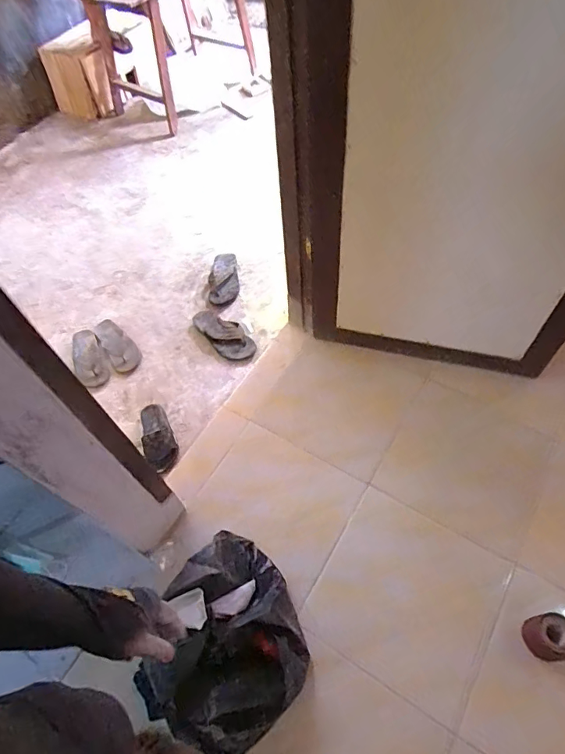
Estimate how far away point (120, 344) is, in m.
1.610
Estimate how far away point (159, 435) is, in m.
1.374
